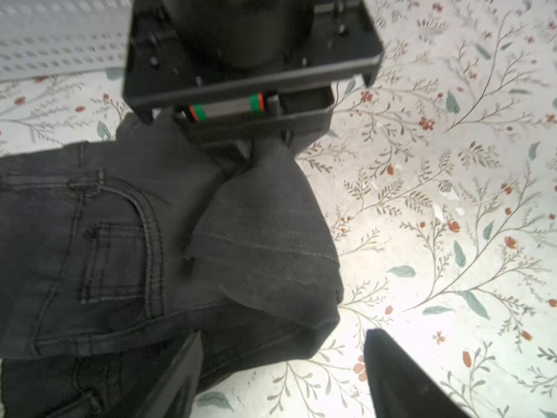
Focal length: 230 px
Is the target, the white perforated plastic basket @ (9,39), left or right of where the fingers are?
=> left
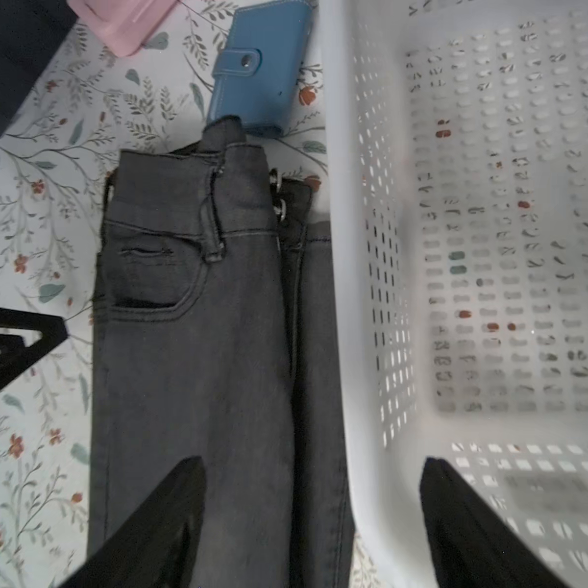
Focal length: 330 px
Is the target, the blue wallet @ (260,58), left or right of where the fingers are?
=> left
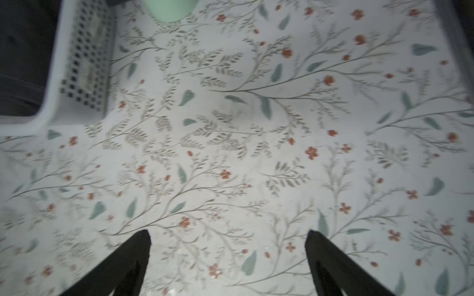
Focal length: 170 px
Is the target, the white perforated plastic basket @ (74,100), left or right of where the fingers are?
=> left
